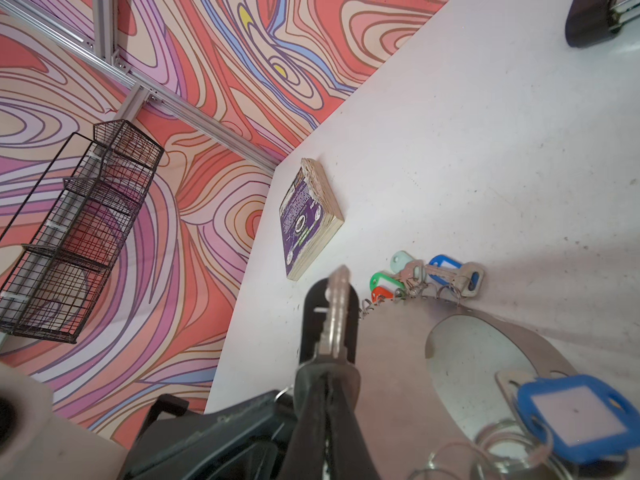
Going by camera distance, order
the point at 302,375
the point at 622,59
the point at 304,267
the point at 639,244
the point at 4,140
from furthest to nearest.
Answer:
the point at 4,140 → the point at 304,267 → the point at 622,59 → the point at 639,244 → the point at 302,375

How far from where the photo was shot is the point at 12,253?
1.610 ft

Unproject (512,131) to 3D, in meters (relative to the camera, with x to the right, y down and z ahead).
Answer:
(0.166, -0.088, 0.230)

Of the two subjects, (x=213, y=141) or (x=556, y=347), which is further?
(x=213, y=141)

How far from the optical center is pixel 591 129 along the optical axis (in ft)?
0.602

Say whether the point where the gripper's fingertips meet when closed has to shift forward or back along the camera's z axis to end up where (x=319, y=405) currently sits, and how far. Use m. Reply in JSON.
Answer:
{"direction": "back", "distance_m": 0.017}

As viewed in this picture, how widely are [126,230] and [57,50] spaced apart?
0.446 meters

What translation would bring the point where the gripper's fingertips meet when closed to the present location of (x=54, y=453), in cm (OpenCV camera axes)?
(-10.8, 3.2, 1.7)

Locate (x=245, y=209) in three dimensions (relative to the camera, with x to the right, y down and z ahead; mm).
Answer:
(-213, -82, 775)

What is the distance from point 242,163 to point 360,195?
0.524m

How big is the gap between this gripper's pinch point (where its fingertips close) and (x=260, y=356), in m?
0.395

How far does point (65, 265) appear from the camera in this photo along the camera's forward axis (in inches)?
20.28

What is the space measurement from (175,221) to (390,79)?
22.10 inches

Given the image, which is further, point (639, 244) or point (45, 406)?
point (639, 244)

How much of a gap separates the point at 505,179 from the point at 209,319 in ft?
2.142

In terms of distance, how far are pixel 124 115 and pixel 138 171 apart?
0.435 ft

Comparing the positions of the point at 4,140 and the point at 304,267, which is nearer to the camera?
the point at 304,267

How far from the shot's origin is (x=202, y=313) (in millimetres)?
655

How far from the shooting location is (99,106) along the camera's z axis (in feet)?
2.045

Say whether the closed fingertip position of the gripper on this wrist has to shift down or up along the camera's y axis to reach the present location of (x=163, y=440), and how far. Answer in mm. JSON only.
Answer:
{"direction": "down", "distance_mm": 32}

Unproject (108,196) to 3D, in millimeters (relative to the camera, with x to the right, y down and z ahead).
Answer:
(-446, -86, 573)

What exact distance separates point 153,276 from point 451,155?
2.097 ft

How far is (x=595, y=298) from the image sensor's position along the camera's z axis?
0.498 feet

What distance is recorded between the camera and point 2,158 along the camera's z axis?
515 millimetres

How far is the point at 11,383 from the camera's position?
10.7 cm

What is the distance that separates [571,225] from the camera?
0.173 m

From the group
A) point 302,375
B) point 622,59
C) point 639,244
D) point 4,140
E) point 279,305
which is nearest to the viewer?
point 302,375
